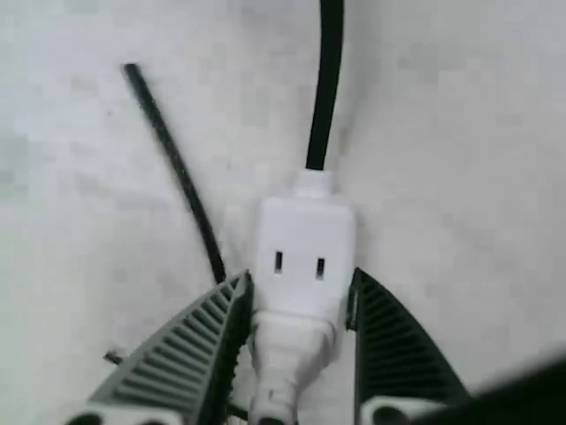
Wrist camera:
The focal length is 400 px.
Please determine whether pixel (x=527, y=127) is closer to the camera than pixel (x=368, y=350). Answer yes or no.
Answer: No.
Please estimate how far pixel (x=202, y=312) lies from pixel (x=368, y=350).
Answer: 0.043 m.
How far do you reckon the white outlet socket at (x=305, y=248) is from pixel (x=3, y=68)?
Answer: 0.122 m.
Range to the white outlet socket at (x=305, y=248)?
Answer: 0.121 m.
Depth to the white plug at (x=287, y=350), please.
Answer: 0.106 m.
